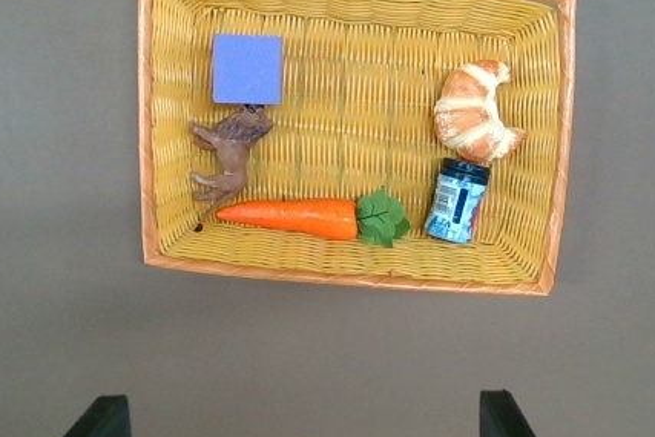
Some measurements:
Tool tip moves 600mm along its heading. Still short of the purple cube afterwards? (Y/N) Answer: N
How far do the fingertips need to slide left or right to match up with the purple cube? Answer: My estimate is 75mm left.
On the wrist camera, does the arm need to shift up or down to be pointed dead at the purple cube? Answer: Should be up.
